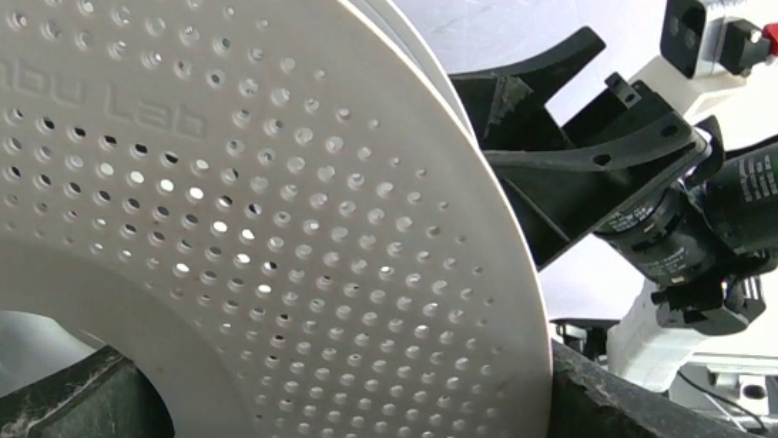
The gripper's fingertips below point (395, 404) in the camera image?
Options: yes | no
no
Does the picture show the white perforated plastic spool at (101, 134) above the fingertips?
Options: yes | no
yes
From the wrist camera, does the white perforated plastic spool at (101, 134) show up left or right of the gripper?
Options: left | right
left
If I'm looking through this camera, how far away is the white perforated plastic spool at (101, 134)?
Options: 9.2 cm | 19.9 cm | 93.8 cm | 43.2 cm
9.2 cm
